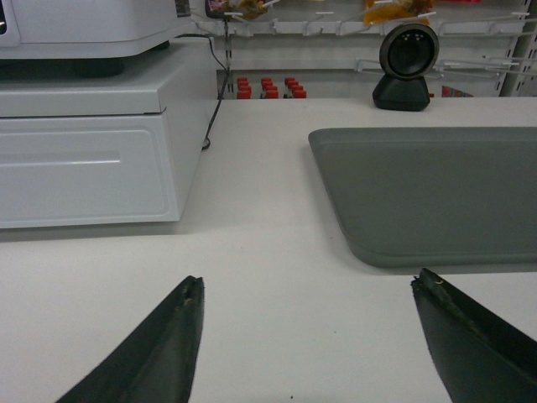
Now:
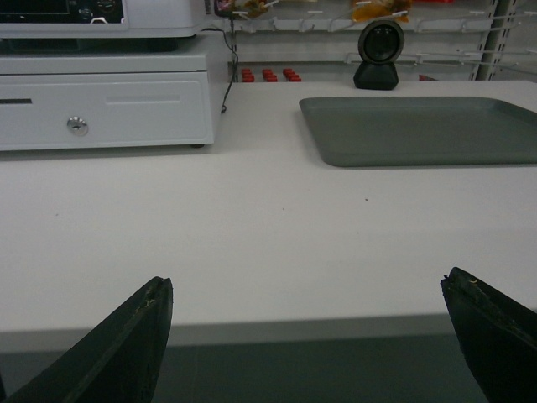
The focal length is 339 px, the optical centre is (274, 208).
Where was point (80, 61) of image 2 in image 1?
out of view
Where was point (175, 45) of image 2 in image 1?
[121, 66]
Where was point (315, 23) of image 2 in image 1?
[322, 25]
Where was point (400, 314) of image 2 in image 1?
out of view
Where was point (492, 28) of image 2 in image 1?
[524, 32]
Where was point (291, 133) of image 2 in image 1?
[299, 188]
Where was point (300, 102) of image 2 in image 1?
[310, 135]
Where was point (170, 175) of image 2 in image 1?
[101, 289]
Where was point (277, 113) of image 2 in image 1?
[278, 150]
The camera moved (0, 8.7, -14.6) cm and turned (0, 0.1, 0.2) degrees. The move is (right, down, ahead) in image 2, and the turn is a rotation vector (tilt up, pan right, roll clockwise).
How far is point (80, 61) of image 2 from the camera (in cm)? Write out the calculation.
Match in image 1: out of view, so can't triangulate
Depth by eye ≈ 33.7 cm
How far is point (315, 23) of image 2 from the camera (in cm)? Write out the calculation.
Match in image 1: (322, 25)
Lens distortion: small
Corrected for the turn = (322, 25) rotated by (0, -0.1, -0.2) degrees = (321, 25)
Disparity in x = 321 − 315 = 6 px, too small to triangulate
Depth by eye ≈ 117.8 cm
